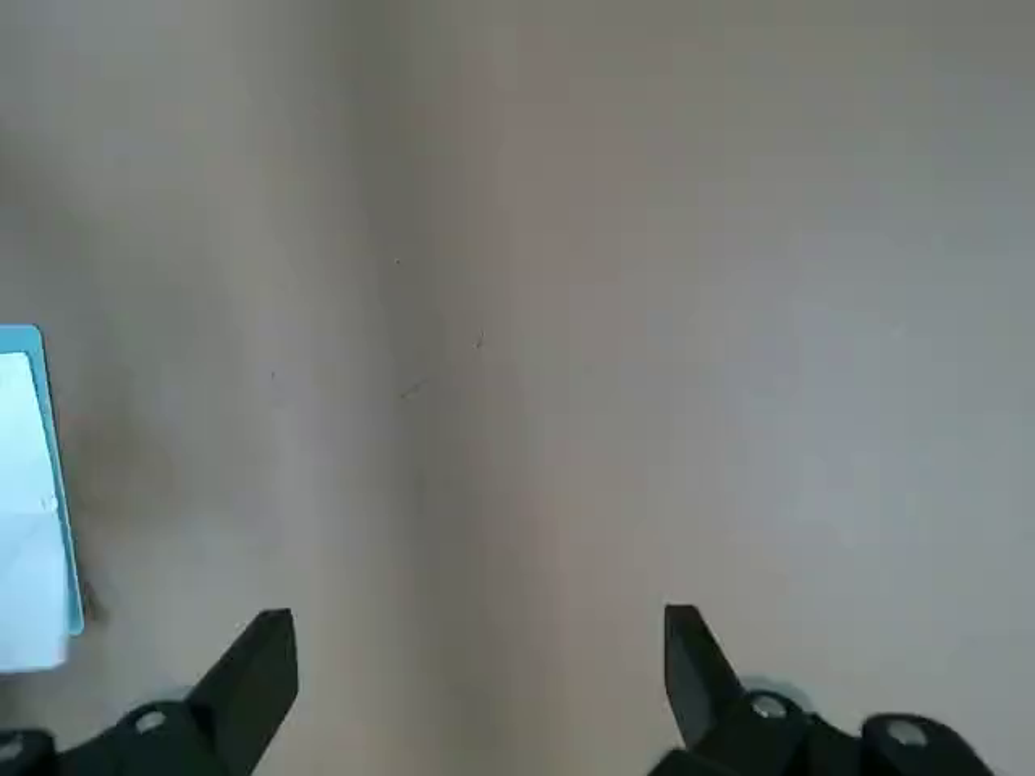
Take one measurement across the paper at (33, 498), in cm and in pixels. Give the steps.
Actual size ≈ 27.8 cm
Edge pixels: (33, 390), (33, 670)
Apparent size = 670 - 390 = 280 px
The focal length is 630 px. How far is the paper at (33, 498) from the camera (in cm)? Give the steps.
Depth = focal length · actual size / apparent size = 630 · 27.8 / 280 = 62.5 cm
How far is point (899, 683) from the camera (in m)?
0.593
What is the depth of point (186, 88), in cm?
53.3
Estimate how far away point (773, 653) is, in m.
0.592
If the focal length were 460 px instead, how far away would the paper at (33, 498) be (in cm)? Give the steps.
Depth = focal length · actual size / apparent size = 460 · 27.8 / 280 = 45.7 cm
